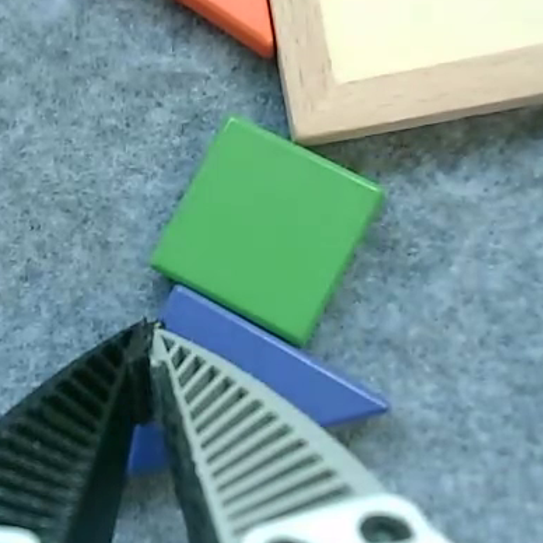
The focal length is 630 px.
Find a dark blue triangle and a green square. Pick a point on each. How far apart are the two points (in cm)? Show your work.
Dark blue triangle: pixel (330, 398), depth ≈ 12.1 cm
Green square: pixel (265, 230), depth ≈ 12.5 cm
Difference in the image plane ≈ 3.4 cm
Depth difference = 12.5 - 12.1 = 0.4 cm
Distance = sqrt(difference in the image plane^2 + depth difference^2) = sqrt(3.4^2 + 0.4^2) = 3.4 cm
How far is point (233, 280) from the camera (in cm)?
12.5
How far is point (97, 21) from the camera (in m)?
0.142
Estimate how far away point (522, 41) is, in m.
0.128
